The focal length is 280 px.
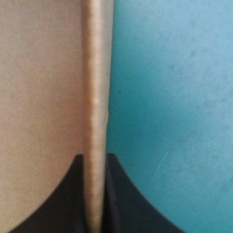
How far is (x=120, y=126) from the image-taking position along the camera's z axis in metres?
0.179

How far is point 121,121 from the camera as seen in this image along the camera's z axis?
7.01 inches

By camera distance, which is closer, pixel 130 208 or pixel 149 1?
pixel 130 208

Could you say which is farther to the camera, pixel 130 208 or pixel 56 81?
pixel 56 81

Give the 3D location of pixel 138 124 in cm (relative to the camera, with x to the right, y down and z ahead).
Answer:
(1.4, 0.5, 17.8)

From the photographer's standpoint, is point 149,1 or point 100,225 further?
point 149,1

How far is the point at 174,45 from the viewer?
0.543ft

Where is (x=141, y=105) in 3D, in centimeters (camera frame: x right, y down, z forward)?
(1.5, -0.7, 17.5)

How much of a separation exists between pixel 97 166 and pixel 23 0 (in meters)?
0.110

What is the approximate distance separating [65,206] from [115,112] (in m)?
0.102

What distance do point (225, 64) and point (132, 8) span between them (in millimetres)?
63

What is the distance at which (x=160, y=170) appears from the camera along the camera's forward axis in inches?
7.22

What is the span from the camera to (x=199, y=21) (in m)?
0.161

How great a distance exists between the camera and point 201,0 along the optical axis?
15.9cm

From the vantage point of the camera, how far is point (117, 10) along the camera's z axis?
0.535 feet

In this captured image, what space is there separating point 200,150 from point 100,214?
10.4 cm

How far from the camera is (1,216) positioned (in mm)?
185
